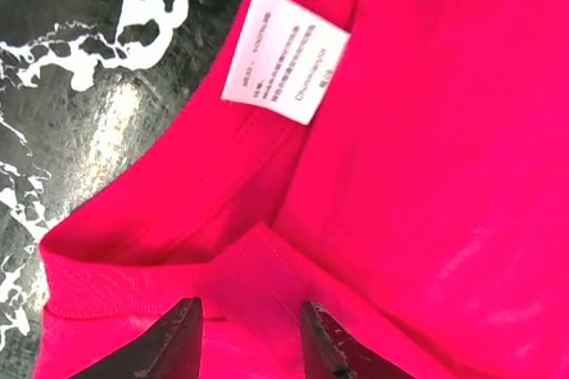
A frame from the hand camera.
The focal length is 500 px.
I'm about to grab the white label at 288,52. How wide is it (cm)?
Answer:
3
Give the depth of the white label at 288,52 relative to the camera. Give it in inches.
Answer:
5
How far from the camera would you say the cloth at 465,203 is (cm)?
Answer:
15
